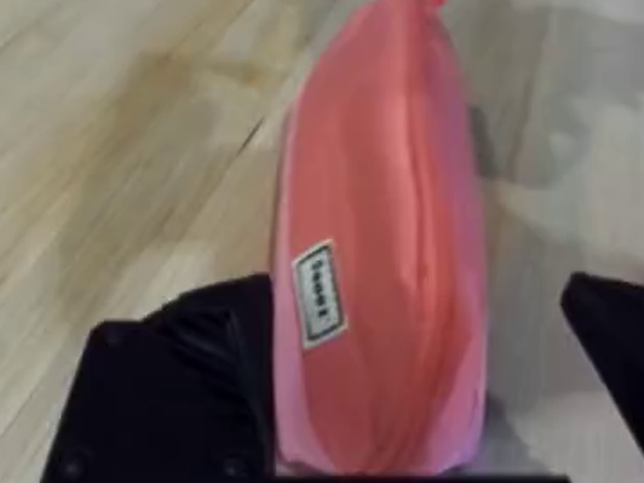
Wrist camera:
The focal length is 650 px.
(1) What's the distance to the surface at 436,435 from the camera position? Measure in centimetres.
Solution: Approximately 21.1 cm.
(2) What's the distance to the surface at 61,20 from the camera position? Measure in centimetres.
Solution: Approximately 35.3 cm.
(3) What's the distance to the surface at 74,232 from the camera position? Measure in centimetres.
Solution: Approximately 27.2 cm.
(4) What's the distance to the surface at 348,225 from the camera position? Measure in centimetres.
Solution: Approximately 22.9 cm.
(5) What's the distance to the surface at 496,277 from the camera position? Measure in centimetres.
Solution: Approximately 31.9 cm.
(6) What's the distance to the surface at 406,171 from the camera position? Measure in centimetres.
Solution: Approximately 22.5 cm.
